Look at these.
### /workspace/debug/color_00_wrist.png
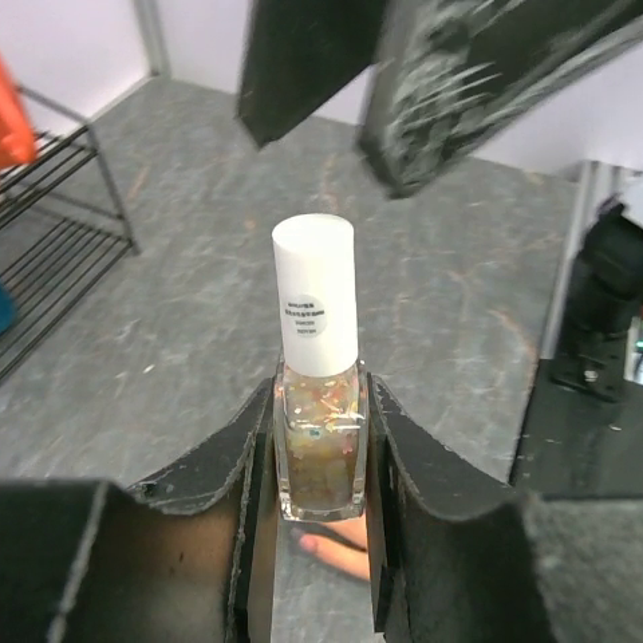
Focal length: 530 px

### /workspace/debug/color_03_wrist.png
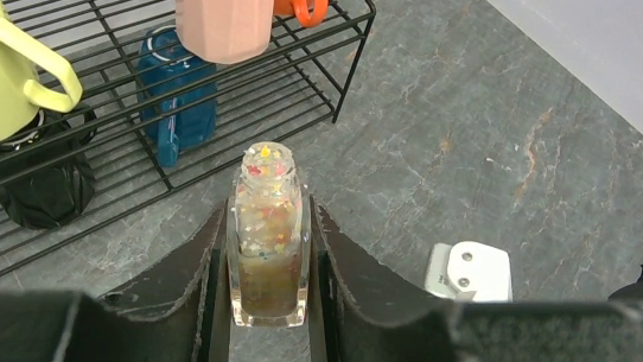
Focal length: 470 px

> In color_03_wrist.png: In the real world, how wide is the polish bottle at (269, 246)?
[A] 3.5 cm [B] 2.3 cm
[B]
